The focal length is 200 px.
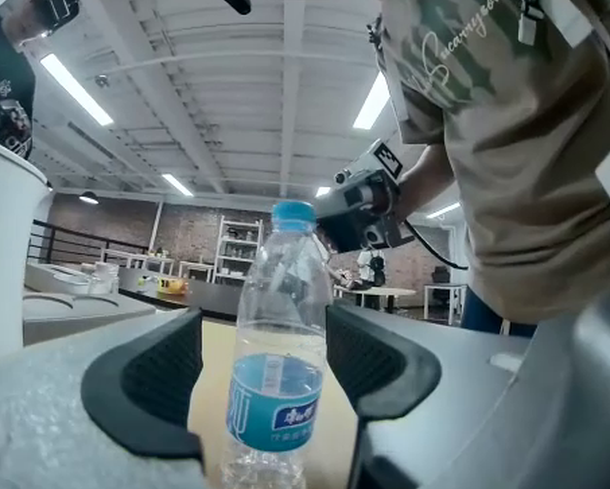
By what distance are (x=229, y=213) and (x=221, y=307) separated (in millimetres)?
4757

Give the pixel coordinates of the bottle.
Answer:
(278,371)

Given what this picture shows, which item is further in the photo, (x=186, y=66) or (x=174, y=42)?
(x=186, y=66)

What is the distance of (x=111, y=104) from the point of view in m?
1.755

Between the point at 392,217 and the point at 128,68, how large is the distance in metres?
2.508

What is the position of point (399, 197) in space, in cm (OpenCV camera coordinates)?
(14.9, -6.9, 30.9)

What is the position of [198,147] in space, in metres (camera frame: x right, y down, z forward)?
(-1.800, -1.669, 2.920)

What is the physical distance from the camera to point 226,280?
481.6 cm

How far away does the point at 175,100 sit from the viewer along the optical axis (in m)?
1.900

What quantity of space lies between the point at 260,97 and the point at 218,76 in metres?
0.612

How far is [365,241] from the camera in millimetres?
317

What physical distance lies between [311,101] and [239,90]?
0.968m

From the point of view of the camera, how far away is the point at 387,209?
29.8 centimetres

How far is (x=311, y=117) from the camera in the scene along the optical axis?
2.617 m

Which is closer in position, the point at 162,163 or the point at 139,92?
the point at 139,92

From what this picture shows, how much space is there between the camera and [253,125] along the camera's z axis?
9.135 ft

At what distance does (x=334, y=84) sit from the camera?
200.1 centimetres

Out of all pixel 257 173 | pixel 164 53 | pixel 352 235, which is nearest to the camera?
pixel 352 235
